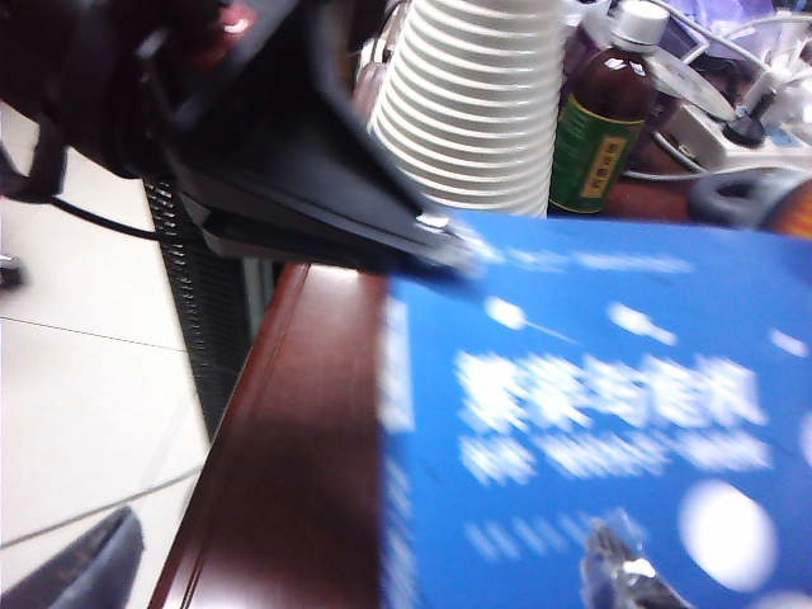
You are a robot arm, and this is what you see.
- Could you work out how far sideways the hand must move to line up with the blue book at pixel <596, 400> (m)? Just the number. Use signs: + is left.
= -0.059
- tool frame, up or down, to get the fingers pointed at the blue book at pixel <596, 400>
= down
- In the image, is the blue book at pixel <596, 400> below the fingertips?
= no
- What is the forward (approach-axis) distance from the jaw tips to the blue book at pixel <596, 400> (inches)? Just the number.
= 2.4
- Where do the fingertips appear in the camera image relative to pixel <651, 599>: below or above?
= above
